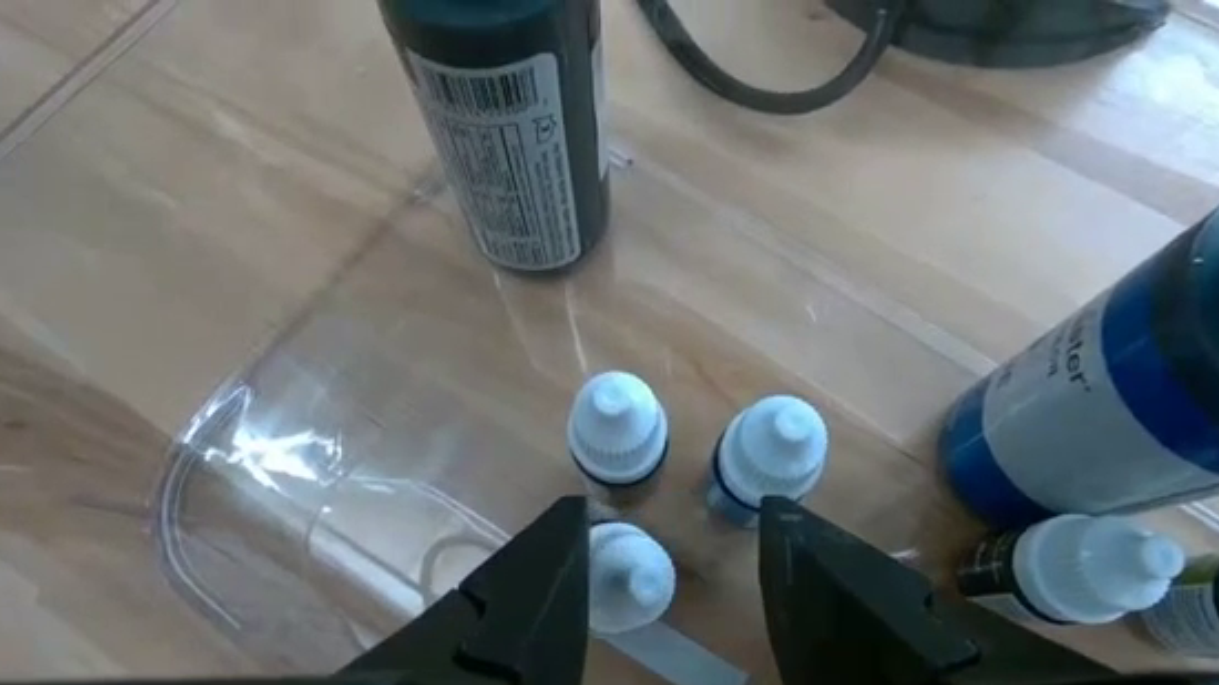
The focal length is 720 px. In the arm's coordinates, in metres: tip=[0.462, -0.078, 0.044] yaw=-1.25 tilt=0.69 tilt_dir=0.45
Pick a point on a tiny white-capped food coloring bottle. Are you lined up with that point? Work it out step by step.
Tiny white-capped food coloring bottle: pixel (630, 573)
Where the gripper would land, going straight down: (685, 557)
Gap right in the picture ≈ -0.009 m
Gap up in the picture ≈ -0.007 m
Picture right, in the arm's axes = (cos(yaw), sin(yaw)) = (cos(-1.25), sin(-1.25)) = (0.315, -0.949)
Picture up, in the arm's axes = (-sin(yaw), cos(yaw)) = (0.949, 0.315)
Move = gap right * picture right + gap up * picture up = -0.009 * (0.315, -0.949) + (-0.007) * (0.949, 0.315) = (-0.009, 0.006) m
Goal = tip + move = (0.462, -0.078) + (-0.009, 0.006) = (0.453, -0.072) m
Length of the move = sqrt((-0.009)^2 + 0.006^2) = 0.011 m
Lined up (within 0.02 m)? 0.011 < 0.02, so yes
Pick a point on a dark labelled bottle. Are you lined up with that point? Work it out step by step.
Dark labelled bottle: pixel (502, 134)
Where the gripper would land, going straight down: (685, 557)
Gap right in the picture ≈ -0.028 m
Gap up in the picture ≈ 0.065 m
Picture right, in the arm's axes = (cos(yaw), sin(yaw)) = (cos(-1.25), sin(-1.25)) = (0.315, -0.949)
Picture up, in the arm's axes = (-sin(yaw), cos(yaw)) = (0.949, 0.315)
Move = gap right * picture right + gap up * picture up = -0.028 * (0.315, -0.949) + 0.065 * (0.949, 0.315) = (0.053, 0.047) m
Goal = tip + move = (0.462, -0.078) + (0.053, 0.047) = (0.515, -0.031) m
Length of the move = sqrt(0.053^2 + 0.047^2) = 0.071 m
Lined up (within 0.02 m)? 0.071 >= 0.02, so no
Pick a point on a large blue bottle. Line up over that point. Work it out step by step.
Large blue bottle: pixel (1133, 400)
Where the gripper would land, going straight down: (685, 557)
Gap right in the picture ≈ 0.064 m
Gap up in the picture ≈ 0.014 m
Picture right, in the arm's axes = (cos(yaw), sin(yaw)) = (cos(-1.25), sin(-1.25)) = (0.315, -0.949)
Picture up, in the arm's axes = (-sin(yaw), cos(yaw)) = (0.949, 0.315)
Move = gap right * picture right + gap up * picture up = 0.064 * (0.315, -0.949) + 0.014 * (0.949, 0.315) = (0.033, -0.056) m
Goal = tip + move = (0.462, -0.078) + (0.033, -0.056) = (0.495, -0.134) m
Length of the move = sqrt(0.033^2 + (-0.056)^2) = 0.065 m
Lined up to begin with (within 0.02 m)? 0.065 >= 0.02, so no
